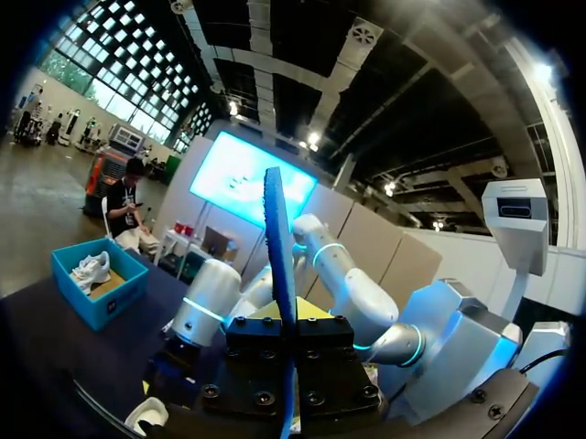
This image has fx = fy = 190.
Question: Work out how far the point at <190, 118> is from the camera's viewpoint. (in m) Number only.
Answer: 6.31

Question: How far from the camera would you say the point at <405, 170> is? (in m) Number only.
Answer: 5.60

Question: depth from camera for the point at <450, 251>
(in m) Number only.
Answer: 2.07

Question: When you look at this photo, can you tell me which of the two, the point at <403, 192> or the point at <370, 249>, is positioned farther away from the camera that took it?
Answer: point at <403, 192>

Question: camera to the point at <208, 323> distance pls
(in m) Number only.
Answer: 0.32

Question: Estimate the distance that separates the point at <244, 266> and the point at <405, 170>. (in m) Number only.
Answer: 6.05

